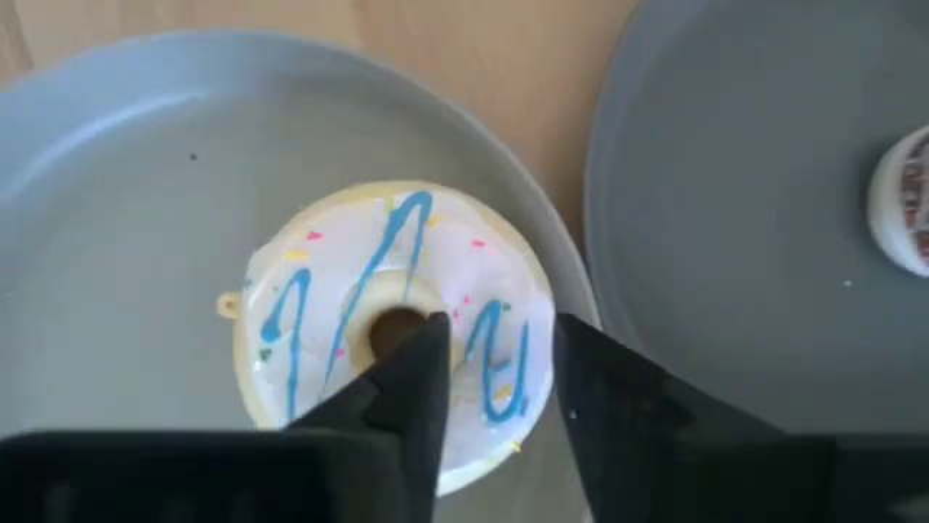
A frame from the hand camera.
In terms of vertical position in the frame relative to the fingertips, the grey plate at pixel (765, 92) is further up.
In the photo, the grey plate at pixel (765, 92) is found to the right of the gripper.
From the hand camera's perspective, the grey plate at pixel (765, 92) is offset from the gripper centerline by 5.4 centimetres up.
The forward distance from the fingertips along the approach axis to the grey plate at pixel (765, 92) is 6.1 centimetres.
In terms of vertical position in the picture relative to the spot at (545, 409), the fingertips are further up.
